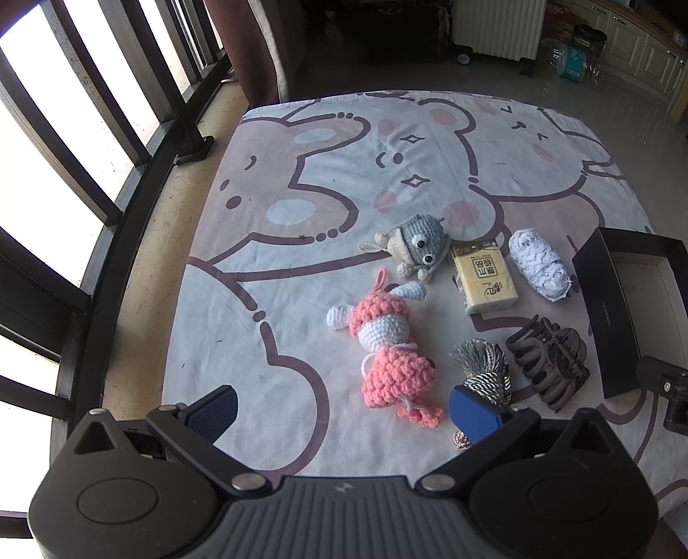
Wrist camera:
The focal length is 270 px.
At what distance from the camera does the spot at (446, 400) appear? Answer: I'd say 0.214 metres.
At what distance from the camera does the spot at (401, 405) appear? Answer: I'd say 0.217 metres.
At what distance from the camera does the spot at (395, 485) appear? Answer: I'd say 0.052 metres.
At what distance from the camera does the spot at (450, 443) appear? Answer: I'd say 0.196 metres.
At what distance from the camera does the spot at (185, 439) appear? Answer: I'd say 0.064 metres.
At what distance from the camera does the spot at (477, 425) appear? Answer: I'd say 0.092 metres.
